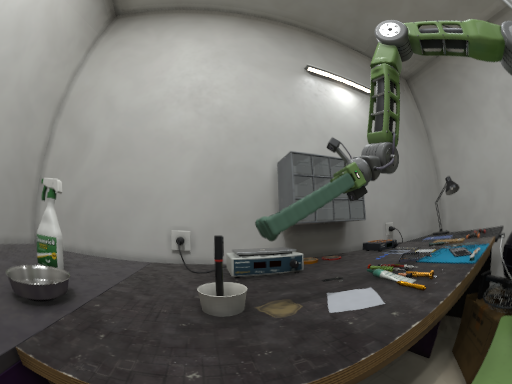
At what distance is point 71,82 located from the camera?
715 mm

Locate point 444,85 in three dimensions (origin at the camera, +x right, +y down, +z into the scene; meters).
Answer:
(2.015, -1.138, 1.165)

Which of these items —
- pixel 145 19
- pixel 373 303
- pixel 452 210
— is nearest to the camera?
pixel 373 303

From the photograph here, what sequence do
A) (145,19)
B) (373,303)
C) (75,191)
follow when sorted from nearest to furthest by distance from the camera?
(373,303)
(75,191)
(145,19)

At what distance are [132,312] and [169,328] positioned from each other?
8.8 centimetres

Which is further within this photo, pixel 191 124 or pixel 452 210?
pixel 452 210

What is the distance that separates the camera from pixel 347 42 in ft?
4.48

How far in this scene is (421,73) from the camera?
1419mm

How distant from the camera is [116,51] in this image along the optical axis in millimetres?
830

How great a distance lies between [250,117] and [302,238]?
2.175ft

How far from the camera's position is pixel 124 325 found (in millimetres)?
194

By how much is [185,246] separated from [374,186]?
3.761 ft

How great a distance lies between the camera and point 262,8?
43.15 inches

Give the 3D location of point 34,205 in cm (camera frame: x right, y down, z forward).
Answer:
(-117.9, 7.2, 55.4)

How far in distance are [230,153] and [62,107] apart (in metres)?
1.12

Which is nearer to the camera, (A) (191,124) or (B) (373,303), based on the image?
(B) (373,303)

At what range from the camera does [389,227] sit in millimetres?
1067

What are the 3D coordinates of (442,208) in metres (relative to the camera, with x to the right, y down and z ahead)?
(1.918, 0.170, 1.363)

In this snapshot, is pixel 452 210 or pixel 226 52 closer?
pixel 226 52

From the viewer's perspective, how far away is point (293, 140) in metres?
1.00

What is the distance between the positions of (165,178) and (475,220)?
2.44 metres

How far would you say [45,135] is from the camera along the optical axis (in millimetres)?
603

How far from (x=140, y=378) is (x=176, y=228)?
71.3 cm
